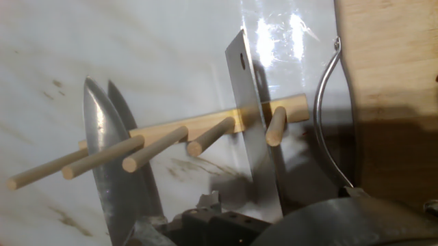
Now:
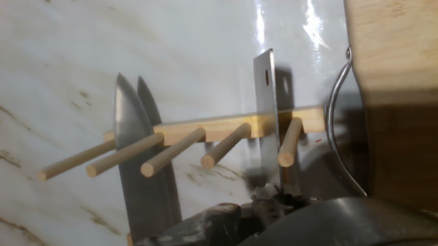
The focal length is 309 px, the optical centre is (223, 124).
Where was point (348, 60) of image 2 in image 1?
[337, 51]
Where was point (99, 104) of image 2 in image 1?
[74, 95]
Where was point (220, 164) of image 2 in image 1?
[203, 158]
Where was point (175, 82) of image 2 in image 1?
[158, 71]
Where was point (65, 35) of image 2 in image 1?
[38, 20]
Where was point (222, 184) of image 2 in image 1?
[205, 180]
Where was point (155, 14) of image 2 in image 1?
[138, 0]
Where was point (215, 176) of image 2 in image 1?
[199, 171]
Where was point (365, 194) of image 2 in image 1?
[352, 185]
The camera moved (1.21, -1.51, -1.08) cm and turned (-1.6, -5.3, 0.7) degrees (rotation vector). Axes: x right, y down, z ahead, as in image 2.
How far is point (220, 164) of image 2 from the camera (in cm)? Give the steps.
Same point in image 1: (203, 158)
Lens distortion: small
Without the rotation = (203, 158) rotated by (1.6, 5.3, -0.7) degrees = (232, 149)
Disparity in y = 149 − 164 = -15 px
Pixels from centre = 149 − 124 = 25 px
Depth = (focal length × move down − pixels from centre × move ahead) / disparity = (309 × (-1.51) − 25 × (-1.08)) / (-15) = (-466.59 − (-27)) / (-15) = -439.59 / (-15) = 29.3 cm
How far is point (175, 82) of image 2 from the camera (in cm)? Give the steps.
Same point in image 1: (158, 71)
Lens distortion: small
Without the rotation = (158, 71) rotated by (1.6, 5.3, -0.7) degrees = (186, 64)
Disparity in y = 64 − 82 = -18 px
Pixels from centre = 64 − 124 = -60 px
Depth = (focal length × move down − pixels from centre × move ahead) / disparity = (309 × (-1.51) − (-60) × (-1.08)) / (-18) = (-466.59 − 64.8) / (-18) = -531.39 / (-18) = 29.5 cm
